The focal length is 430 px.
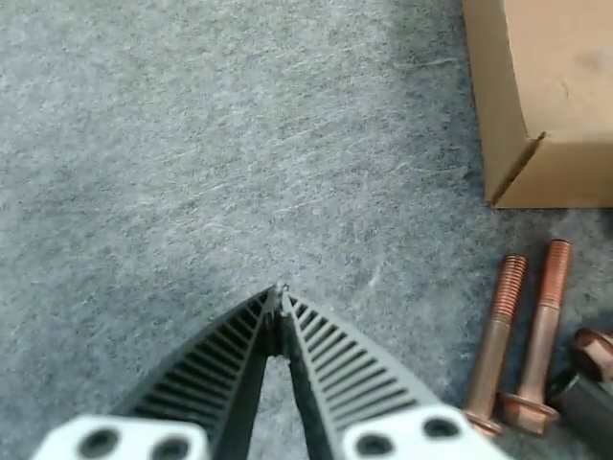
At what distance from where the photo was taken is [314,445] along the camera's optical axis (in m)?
0.087

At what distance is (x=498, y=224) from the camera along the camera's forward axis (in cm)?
18.5

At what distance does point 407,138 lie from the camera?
205mm

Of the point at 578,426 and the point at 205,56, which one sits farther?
the point at 205,56

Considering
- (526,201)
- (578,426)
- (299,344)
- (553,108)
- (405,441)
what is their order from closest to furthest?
(405,441)
(299,344)
(578,426)
(526,201)
(553,108)

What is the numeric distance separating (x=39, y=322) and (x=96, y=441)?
151 mm

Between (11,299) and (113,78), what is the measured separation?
0.128 meters

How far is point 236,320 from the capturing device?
0.113m

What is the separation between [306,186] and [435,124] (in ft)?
0.223

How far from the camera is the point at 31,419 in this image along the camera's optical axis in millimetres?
182

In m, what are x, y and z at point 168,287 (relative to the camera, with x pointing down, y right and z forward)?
(0.026, -0.062, 0.194)

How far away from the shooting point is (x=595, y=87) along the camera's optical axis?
0.200 metres

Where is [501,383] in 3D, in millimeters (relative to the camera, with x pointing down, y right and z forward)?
(58, 73, 163)

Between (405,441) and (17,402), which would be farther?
(17,402)

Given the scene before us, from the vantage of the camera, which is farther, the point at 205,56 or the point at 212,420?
the point at 205,56

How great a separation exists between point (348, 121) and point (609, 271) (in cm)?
12.9

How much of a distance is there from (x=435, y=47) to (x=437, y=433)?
199mm

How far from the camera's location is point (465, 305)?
0.175m

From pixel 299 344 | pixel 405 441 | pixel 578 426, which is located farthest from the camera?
pixel 578 426

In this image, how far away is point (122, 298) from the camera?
0.195 m

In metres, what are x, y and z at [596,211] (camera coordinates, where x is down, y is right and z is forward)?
(-0.008, 0.122, 0.182)

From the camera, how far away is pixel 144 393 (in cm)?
8.5

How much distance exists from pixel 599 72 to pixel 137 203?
9.01 inches
